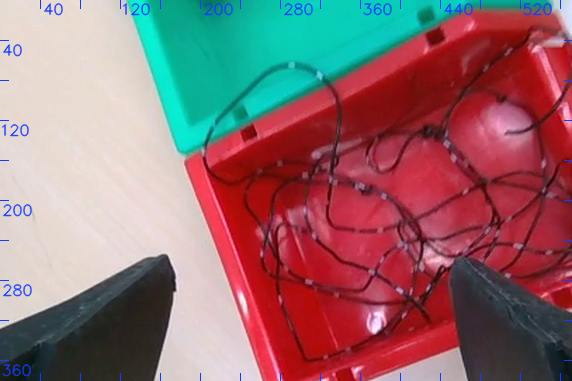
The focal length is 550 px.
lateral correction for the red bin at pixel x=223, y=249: left
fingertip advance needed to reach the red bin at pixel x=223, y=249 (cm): 5.8
